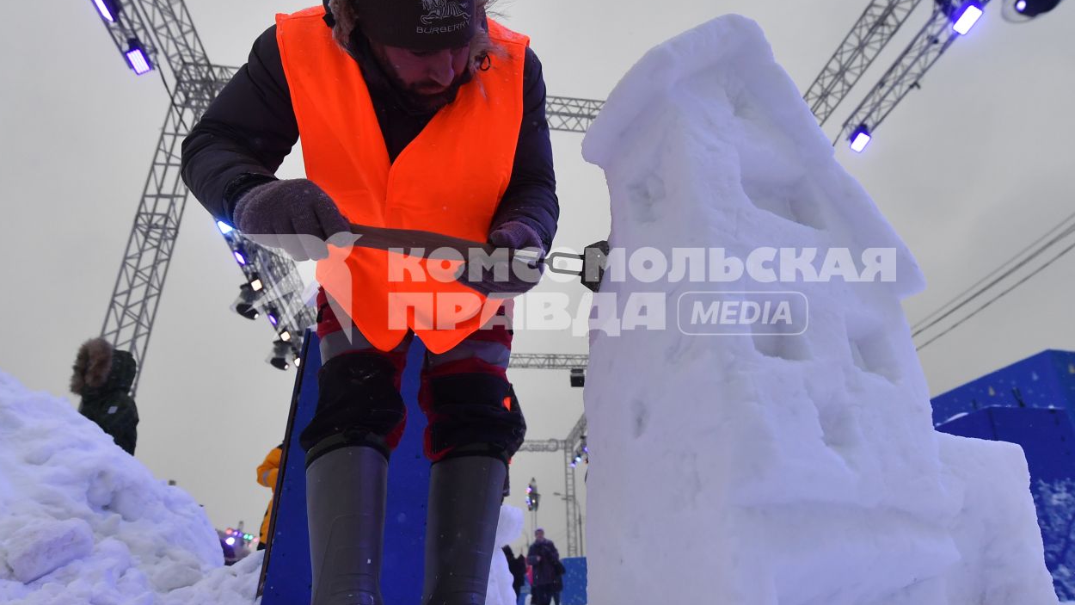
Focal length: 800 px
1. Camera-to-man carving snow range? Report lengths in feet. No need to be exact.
5
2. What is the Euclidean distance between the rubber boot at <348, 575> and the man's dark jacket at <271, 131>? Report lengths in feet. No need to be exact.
3
